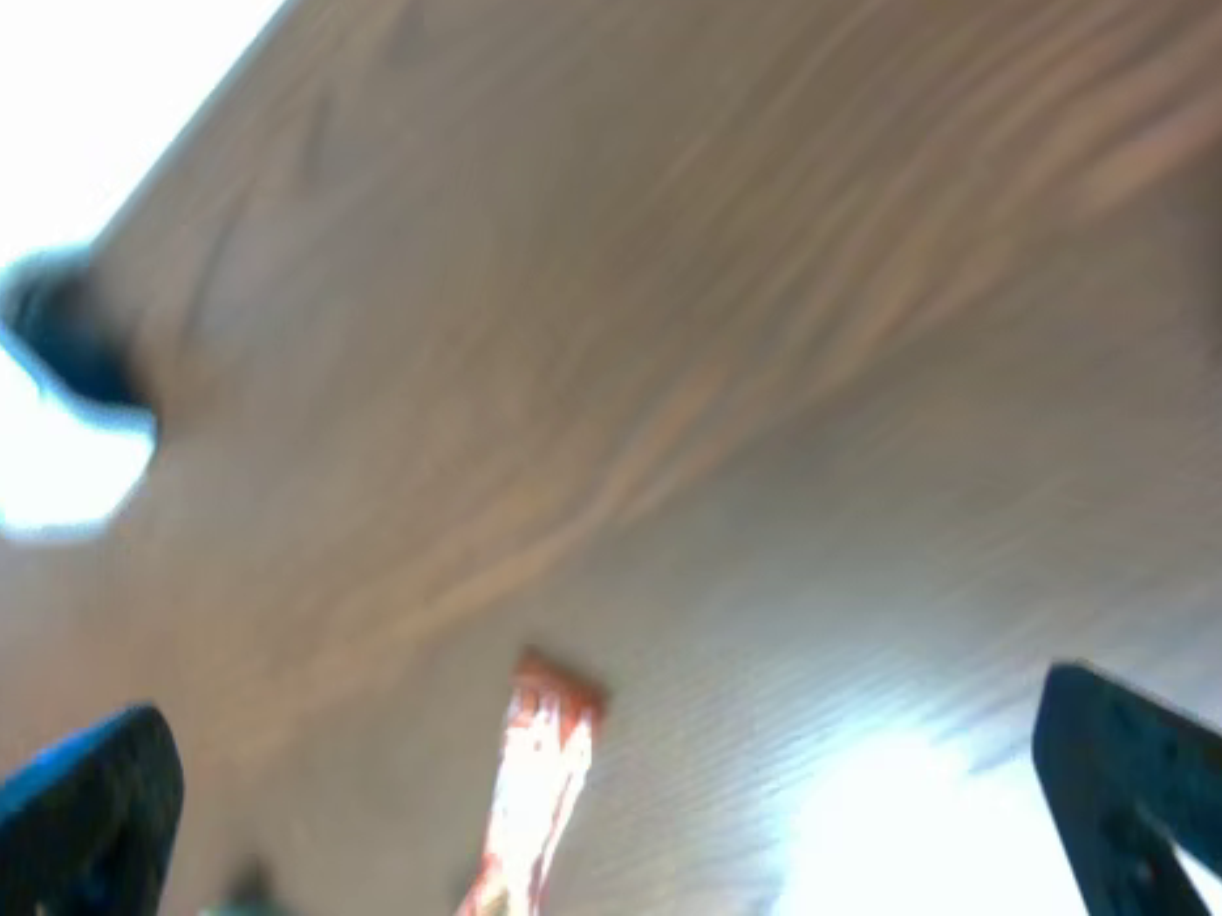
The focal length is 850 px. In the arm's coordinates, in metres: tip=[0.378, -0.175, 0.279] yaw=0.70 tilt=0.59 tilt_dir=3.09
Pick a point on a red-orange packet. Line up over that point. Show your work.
Red-orange packet: pixel (553, 721)
Where the gripper would land: (889, 502)
Offset right in the picture ~ -0.162 m
Offset up in the picture ~ -0.122 m
Picture right, in the arm's axes = (cos(yaw), sin(yaw)) = (cos(0.70), sin(0.70)) = (0.765, 0.644)
Picture up, in the arm's axes = (-sin(yaw), cos(yaw)) = (-0.644, 0.765)
Move = offset right * picture right + offset up * picture up = -0.162 * (0.765, 0.644) + (-0.122) * (-0.644, 0.765) = (-0.045, -0.198) m
Goal = tip + move = (0.378, -0.175) + (-0.045, -0.198) = (0.333, -0.373) m
Distance to move = sqrt((-0.045)**2 + (-0.198)**2) = 0.203 m
Lined up to begin with (within 0.02 m)? 0.203 >= 0.02, so no
